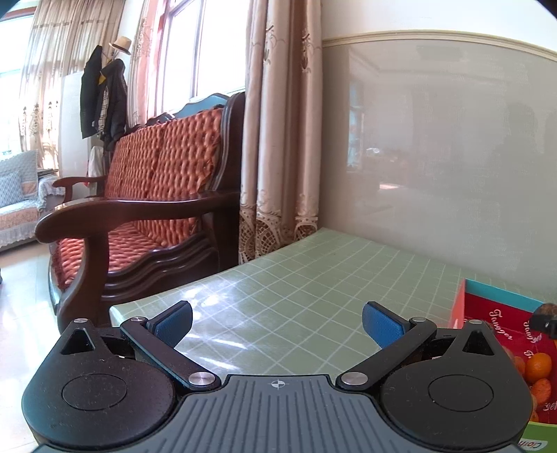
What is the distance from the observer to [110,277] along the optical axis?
0.549 m

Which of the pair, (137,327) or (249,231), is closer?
(137,327)

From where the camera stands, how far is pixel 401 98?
1.627 feet

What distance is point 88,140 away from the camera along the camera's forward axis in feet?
6.241

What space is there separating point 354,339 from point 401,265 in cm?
25.2

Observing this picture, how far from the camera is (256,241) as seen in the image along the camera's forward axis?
67.7 centimetres

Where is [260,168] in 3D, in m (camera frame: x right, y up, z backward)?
(-0.043, 0.175, -0.619)

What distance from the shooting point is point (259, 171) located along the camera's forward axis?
62.3 cm

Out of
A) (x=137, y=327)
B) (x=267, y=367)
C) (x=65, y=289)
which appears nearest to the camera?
(x=137, y=327)

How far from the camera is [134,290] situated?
0.584 meters

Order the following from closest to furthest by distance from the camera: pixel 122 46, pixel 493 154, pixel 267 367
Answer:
pixel 267 367 < pixel 493 154 < pixel 122 46

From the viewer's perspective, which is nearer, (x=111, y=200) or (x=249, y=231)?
(x=111, y=200)

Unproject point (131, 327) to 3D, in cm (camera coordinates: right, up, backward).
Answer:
(-5.5, -3.2, -8.2)

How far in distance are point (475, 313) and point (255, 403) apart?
0.377m

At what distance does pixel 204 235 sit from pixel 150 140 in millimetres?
705

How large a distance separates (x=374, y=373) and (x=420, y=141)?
23.01 inches

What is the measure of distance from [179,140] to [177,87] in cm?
75.3

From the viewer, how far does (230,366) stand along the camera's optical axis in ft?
0.744

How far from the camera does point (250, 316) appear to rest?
306 mm

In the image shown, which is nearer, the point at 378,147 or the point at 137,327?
the point at 137,327

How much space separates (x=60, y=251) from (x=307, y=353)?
894mm

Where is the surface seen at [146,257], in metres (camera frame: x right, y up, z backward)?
(-0.359, -0.047, -0.644)

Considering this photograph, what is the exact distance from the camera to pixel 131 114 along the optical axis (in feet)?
4.945
